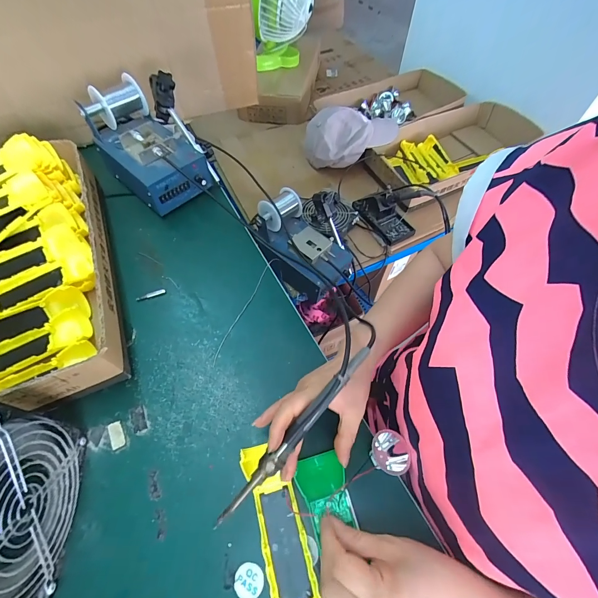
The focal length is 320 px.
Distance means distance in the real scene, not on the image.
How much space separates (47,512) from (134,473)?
0.077m

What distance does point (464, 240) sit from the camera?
35.5cm

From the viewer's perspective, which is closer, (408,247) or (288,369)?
(288,369)

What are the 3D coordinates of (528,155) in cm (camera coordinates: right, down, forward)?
(22.6, -14.2, 31.3)

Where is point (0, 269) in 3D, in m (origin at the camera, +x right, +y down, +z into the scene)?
(-0.431, -0.042, 0.459)

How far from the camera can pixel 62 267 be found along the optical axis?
0.446 m

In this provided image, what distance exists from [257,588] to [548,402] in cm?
30.3

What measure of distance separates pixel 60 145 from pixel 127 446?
1.645 ft

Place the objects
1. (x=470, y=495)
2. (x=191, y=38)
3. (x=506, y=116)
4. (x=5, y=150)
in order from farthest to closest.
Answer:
1. (x=506, y=116)
2. (x=191, y=38)
3. (x=5, y=150)
4. (x=470, y=495)

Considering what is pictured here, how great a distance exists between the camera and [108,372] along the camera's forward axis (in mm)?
362

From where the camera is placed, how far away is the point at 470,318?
265mm

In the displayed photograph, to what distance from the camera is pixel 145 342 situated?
434mm

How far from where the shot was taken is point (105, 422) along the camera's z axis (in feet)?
1.230

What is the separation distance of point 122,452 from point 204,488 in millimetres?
105

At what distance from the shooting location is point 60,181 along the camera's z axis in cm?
52.4

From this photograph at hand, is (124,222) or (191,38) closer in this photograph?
(124,222)

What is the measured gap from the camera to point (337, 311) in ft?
3.262

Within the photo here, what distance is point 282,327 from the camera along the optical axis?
455 millimetres

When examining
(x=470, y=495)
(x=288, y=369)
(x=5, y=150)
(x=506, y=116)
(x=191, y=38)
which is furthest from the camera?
(x=506, y=116)

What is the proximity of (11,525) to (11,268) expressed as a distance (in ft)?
1.190

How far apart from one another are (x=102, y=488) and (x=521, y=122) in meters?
1.411

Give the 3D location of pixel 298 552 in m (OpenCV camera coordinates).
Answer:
(-0.001, 0.249, 0.312)

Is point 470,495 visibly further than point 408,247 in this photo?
No
